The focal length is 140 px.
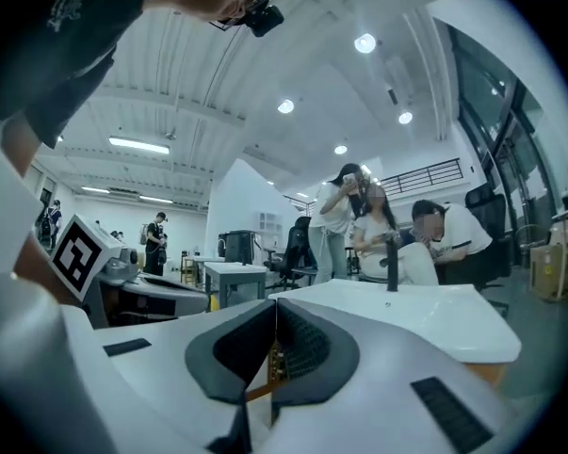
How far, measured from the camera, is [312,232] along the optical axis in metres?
1.390

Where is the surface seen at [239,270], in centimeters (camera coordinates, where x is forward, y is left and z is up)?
(103.5, 33.7, -33.6)

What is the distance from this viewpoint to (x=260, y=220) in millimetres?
4058

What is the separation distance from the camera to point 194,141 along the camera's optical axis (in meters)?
2.173

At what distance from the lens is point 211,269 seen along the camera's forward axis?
117.5 cm

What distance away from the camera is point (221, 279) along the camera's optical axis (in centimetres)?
94.1

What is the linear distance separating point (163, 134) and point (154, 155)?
2.710ft

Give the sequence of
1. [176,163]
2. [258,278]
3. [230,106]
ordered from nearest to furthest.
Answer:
[258,278] → [230,106] → [176,163]

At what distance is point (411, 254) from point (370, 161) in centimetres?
637.8

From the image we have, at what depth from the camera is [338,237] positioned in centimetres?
142.0

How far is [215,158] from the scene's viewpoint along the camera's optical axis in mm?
2760

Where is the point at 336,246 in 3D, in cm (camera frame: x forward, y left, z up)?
(142.1, -54.5, -19.9)

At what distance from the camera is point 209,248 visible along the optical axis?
9.085 feet

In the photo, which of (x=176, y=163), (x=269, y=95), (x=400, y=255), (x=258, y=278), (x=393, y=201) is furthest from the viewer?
(x=393, y=201)

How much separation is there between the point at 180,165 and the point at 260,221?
2552 millimetres

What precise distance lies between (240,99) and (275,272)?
249.0 centimetres

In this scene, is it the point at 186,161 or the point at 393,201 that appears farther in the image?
the point at 393,201

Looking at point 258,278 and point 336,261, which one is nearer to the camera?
point 258,278

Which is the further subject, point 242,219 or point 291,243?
point 242,219

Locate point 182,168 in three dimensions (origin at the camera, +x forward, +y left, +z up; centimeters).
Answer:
(279.8, 240.3, 140.5)

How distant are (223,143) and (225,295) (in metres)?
2.622

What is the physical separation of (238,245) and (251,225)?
1.213 meters

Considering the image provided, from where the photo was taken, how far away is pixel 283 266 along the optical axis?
1757 mm
